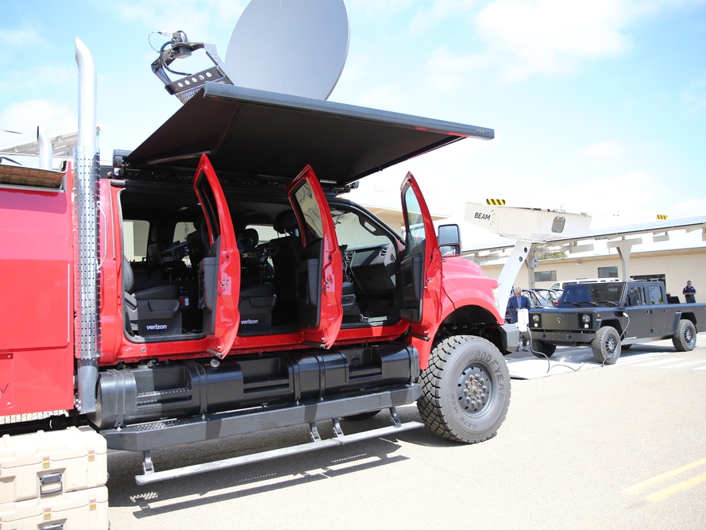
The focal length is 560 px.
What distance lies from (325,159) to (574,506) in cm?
350

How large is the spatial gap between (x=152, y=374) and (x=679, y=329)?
12.7 m

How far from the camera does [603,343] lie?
11.1m

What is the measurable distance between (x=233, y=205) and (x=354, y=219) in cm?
124

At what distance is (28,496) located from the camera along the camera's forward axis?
3.08 metres

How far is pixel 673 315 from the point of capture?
13021 millimetres

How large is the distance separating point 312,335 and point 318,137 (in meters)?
1.66

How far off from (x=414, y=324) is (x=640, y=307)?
8797 mm

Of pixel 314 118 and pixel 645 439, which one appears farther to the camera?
pixel 645 439

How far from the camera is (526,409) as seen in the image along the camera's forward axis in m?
7.06

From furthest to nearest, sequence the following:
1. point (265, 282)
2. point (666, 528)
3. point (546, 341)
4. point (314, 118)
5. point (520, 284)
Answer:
1. point (520, 284)
2. point (546, 341)
3. point (265, 282)
4. point (314, 118)
5. point (666, 528)

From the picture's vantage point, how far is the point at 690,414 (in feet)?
21.3

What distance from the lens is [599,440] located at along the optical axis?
18.1 ft

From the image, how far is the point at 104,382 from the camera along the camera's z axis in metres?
3.77

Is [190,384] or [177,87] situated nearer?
[190,384]

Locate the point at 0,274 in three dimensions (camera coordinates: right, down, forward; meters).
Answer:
(-2.15, 0.06, 3.38)

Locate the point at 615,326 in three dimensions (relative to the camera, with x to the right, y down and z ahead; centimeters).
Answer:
(548, 127, 1187)

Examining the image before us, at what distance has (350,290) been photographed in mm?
5611

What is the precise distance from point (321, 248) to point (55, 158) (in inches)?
109

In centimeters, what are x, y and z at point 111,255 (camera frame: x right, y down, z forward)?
(-170, -7, 392)

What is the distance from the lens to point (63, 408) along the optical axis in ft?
11.9

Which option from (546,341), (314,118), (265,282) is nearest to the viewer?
(314,118)

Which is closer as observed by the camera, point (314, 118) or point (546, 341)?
point (314, 118)
